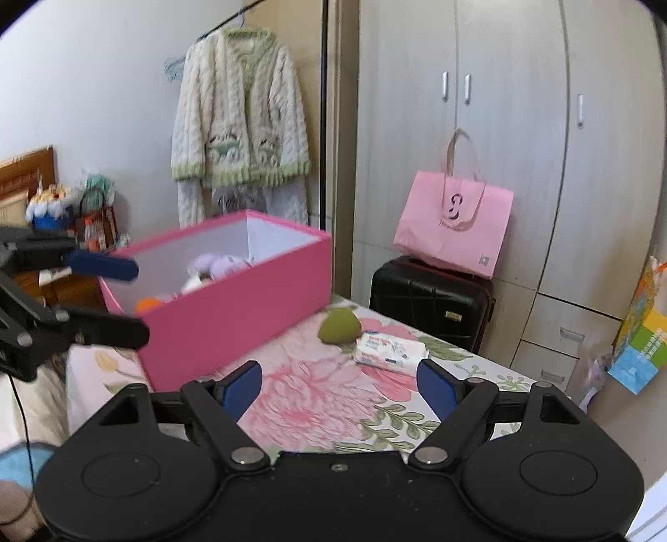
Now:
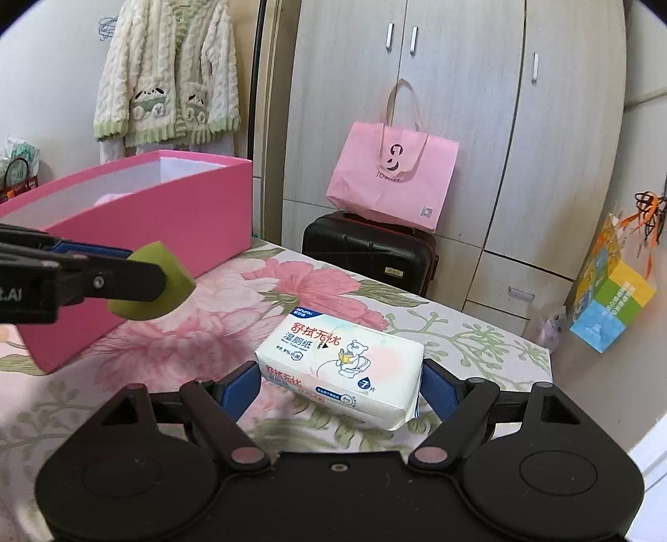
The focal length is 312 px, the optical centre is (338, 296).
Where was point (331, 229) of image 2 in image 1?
[397, 274]
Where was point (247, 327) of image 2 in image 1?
[329, 374]
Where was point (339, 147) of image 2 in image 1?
[405, 194]
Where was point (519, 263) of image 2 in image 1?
[570, 304]
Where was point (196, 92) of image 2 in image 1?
[267, 137]
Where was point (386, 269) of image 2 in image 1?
[446, 313]
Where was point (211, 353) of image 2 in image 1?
[302, 393]
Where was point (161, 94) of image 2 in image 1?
[234, 139]
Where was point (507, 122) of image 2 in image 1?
[557, 168]
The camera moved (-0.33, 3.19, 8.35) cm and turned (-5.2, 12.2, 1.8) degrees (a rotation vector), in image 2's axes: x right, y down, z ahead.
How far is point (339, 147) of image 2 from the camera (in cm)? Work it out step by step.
In image 1: (405, 194)
Lens distortion: too large to triangulate
Depth by eye ≈ 90.5 cm
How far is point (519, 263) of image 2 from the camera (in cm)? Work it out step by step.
In image 1: (570, 304)
Lens distortion: too large to triangulate
Depth by eye ≈ 85.6 cm
